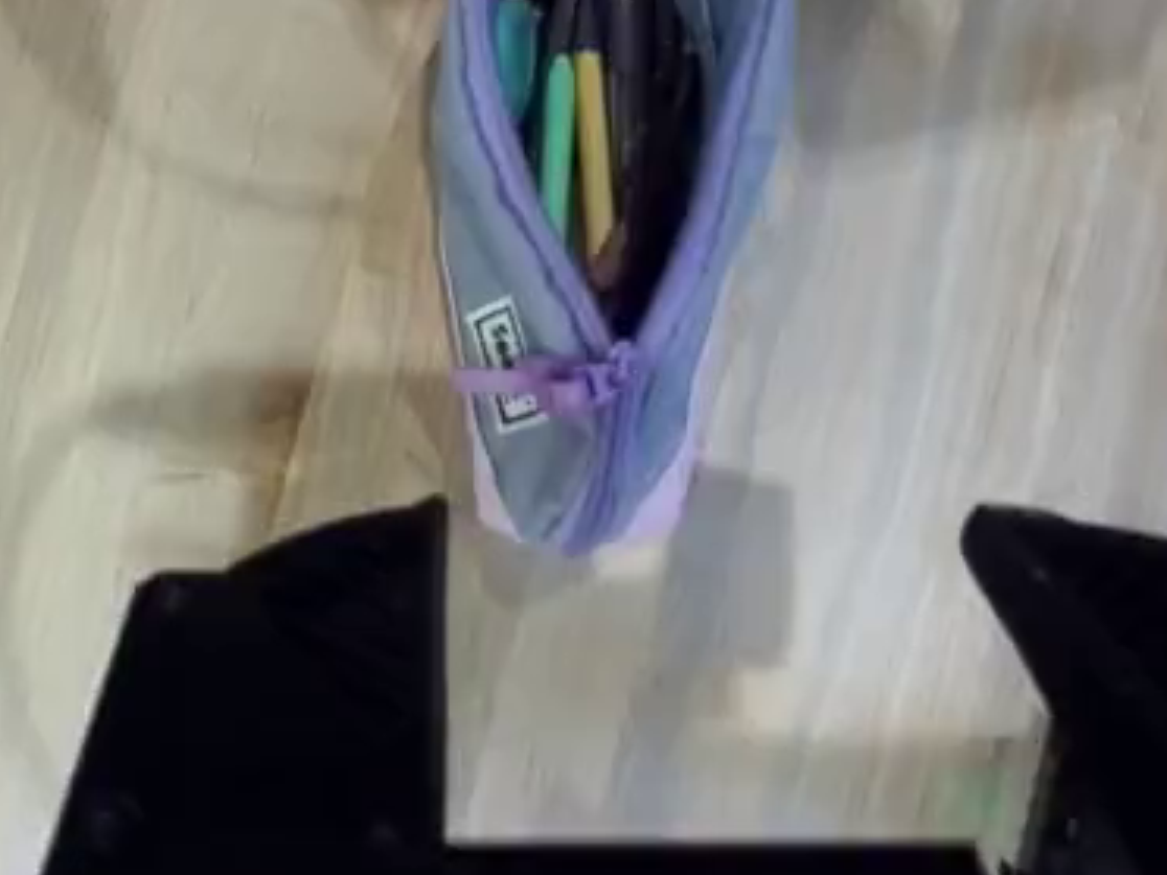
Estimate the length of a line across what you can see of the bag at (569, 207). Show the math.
Real span ~ 9.3 cm
Edges: (438, 205), (752, 211)
Apparent span = sqrt((752 - 438)**2 + (211 - 205)**2) = 314 px
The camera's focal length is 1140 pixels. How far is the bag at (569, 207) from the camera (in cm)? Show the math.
Distance = focal length * real span / apparent span = 1140 * 9.3 / 314 = 33.8 cm
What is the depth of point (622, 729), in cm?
40.3
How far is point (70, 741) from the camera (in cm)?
39.1
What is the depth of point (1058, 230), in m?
0.419
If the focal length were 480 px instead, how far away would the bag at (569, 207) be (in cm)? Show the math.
Distance = focal length * real span / apparent span = 480 * 9.3 / 314 = 14.2 cm
